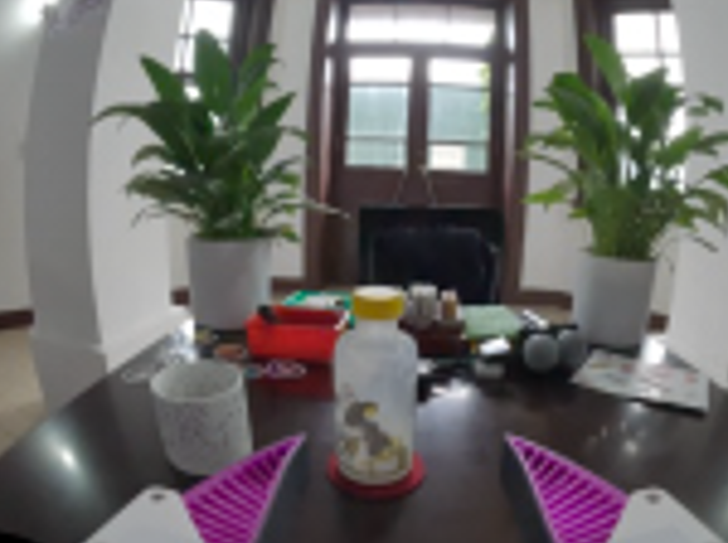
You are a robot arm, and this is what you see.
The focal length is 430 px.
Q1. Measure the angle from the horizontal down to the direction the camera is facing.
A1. approx. 12°

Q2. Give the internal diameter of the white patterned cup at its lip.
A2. approx. 84 millimetres

